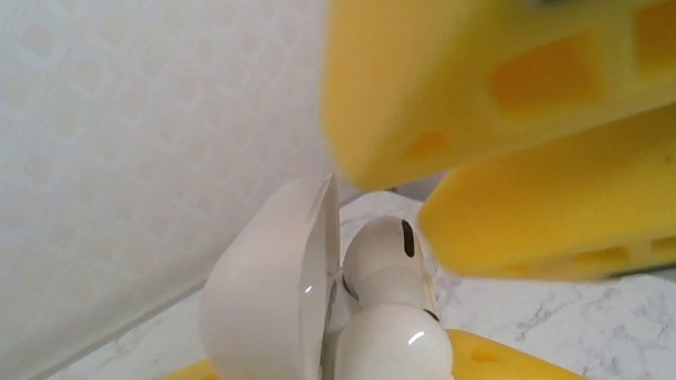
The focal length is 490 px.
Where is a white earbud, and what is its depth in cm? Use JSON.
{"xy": [394, 358], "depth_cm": 5.9}
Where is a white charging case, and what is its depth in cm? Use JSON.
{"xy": [275, 298], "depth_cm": 5.3}
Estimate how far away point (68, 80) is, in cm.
43.2
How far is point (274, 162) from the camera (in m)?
0.668
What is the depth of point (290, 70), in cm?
64.3
